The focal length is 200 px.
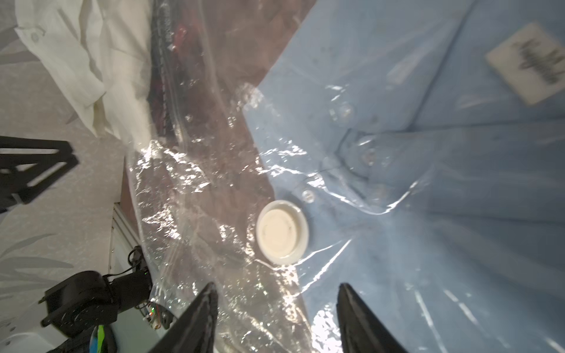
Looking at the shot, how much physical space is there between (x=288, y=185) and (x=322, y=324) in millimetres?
130

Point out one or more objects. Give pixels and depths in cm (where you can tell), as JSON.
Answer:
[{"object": "blue shirt", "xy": [458, 214], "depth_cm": 13.0}, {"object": "label", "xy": [529, 62]}]

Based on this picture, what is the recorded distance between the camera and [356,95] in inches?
6.31

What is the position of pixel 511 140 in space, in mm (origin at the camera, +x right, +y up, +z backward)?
(136, 20, -115)

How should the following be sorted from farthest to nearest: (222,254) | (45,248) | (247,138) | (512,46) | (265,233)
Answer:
(45,248)
(222,254)
(247,138)
(265,233)
(512,46)

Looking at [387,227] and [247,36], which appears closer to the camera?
[387,227]

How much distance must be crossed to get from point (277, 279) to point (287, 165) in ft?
0.406

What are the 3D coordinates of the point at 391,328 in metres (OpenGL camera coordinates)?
(0.091, -0.112, -0.157)

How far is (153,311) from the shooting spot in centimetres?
43.1

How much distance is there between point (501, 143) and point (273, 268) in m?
0.213

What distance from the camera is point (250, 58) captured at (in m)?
0.238

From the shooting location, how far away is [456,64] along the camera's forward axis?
127 millimetres

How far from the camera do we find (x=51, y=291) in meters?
0.341

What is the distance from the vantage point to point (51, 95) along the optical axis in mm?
479

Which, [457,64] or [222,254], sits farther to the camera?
[222,254]

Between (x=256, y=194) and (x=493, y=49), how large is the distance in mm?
212

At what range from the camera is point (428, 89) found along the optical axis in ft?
0.443

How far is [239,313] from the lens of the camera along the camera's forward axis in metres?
0.270
